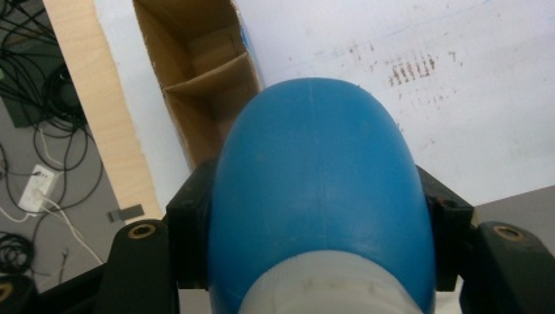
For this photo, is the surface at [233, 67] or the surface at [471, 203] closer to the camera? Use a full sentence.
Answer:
Between the surface at [233, 67] and the surface at [471, 203], the one more in the foreground is the surface at [233, 67].
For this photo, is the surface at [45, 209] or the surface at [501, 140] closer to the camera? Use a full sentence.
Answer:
Between the surface at [45, 209] and the surface at [501, 140], the one more in the foreground is the surface at [501, 140].
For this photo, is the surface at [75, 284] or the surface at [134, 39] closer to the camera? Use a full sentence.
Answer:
Between the surface at [75, 284] and the surface at [134, 39], the one more in the foreground is the surface at [75, 284].
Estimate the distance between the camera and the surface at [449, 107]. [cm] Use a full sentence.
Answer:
The surface at [449, 107] appears at a camera distance of 45.2 cm.
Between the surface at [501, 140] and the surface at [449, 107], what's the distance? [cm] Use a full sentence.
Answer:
The vector from the surface at [501, 140] to the surface at [449, 107] has a length of 10.1 cm.
